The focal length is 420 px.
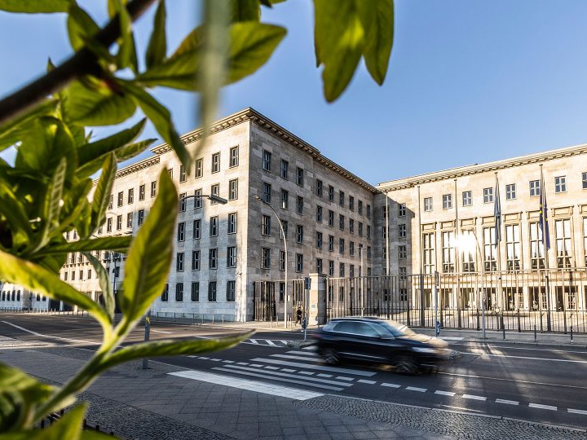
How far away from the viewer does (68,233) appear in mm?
870

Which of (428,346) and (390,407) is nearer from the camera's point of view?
(390,407)

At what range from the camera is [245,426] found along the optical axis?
7907mm

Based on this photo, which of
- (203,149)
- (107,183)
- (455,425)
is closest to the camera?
(203,149)

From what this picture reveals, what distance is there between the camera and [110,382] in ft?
37.4

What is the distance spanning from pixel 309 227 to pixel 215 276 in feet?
37.4

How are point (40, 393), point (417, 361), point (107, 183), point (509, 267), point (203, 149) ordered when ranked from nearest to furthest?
point (203, 149) < point (40, 393) < point (107, 183) < point (417, 361) < point (509, 267)

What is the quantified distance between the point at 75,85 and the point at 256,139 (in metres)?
38.8

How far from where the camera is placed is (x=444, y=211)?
50.4 metres

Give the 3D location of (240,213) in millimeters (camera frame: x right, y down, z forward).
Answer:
(-4654, -620, 37402)

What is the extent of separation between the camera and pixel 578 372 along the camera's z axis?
13317 millimetres

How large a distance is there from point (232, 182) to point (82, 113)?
38.9m

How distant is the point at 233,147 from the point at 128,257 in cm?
3964

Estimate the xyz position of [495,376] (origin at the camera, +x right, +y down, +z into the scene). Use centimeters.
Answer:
(618, 478, 1271)

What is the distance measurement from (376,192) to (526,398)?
49.8 metres

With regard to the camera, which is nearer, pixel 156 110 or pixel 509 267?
pixel 156 110

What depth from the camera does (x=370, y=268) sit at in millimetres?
57079

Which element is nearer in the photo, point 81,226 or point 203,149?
point 203,149

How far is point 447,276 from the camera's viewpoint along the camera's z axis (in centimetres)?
4701

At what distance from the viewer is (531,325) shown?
31.0 metres

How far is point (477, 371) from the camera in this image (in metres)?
13.4

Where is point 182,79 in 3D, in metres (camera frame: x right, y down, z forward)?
(-0.13, -0.16, 0.48)

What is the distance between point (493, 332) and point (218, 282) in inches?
900
